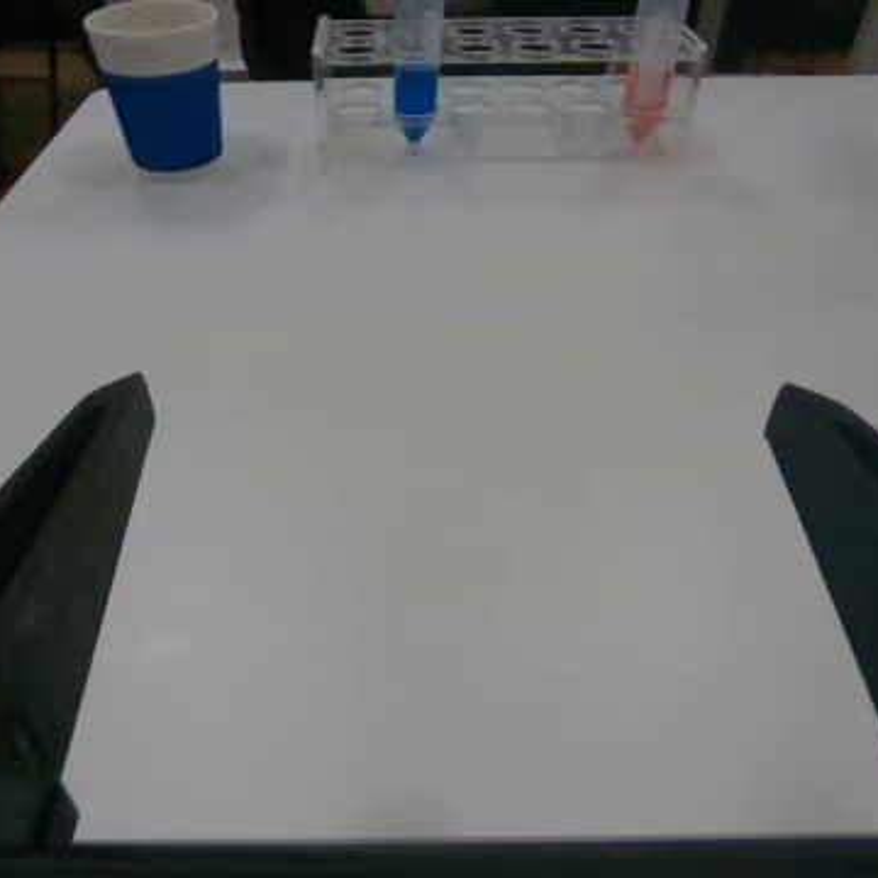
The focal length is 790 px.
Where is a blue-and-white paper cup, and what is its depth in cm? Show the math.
Pixel: (169, 59)
Opposite edges: (107, 87), (217, 84)
Span in the image = sqrt((217 - 107)**2 + (87 - 84)**2) = 110 px
Physical span ~ 6.3 cm
Depth = focal length * physical span / span in the image = 790 * 6.3 / 110 = 45.2 cm
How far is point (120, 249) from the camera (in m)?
0.439
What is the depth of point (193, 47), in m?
0.450
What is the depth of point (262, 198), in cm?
48.2
